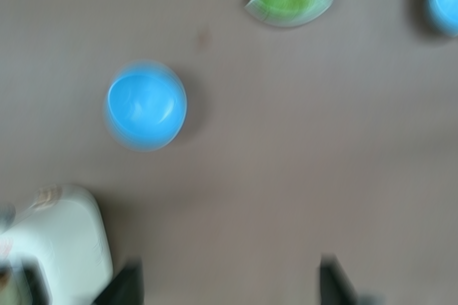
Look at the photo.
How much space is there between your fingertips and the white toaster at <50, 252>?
about 44.4 cm
